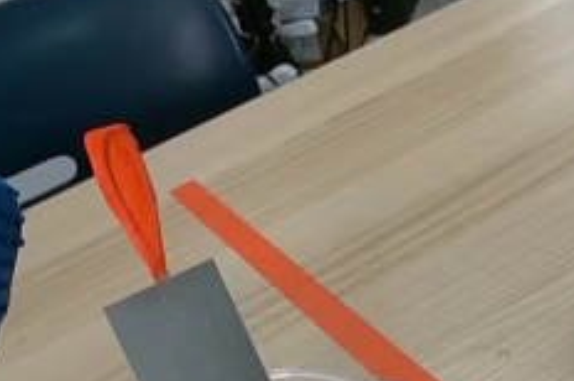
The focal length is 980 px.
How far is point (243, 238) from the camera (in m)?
0.586
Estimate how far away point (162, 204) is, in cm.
63.8
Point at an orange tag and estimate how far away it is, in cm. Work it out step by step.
Position in the image: (122, 171)
Edge pixels: (105, 126), (156, 278)
Apparent span = √((156 - 105)² + (278 - 126)²) = 160 px
Physical span ≈ 5.8 cm
Distance from the camera = focal length × physical span / apparent span = 980 × 5.8 / 160 = 35.5 cm
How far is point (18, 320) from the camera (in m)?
0.568
